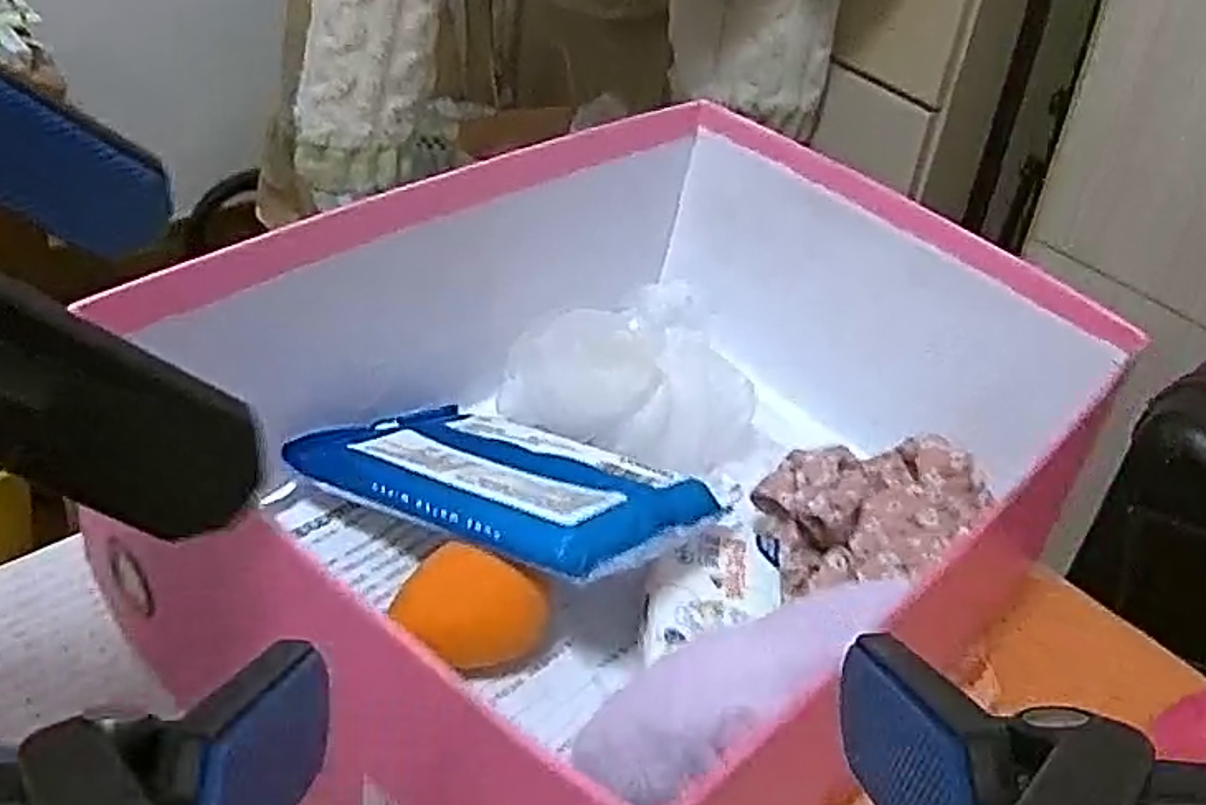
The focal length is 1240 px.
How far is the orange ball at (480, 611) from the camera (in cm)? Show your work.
Real size ~ 4.1 cm
Edges: (421, 565), (530, 651)
Apparent size = sqrt((530 - 421)**2 + (651 - 565)**2) = 139 px
Distance from the camera = focal length * real size / apparent size = 1240 * 4.1 / 139 = 36.6 cm
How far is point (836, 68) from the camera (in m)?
1.311
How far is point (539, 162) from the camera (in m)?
0.429
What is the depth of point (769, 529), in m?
0.444
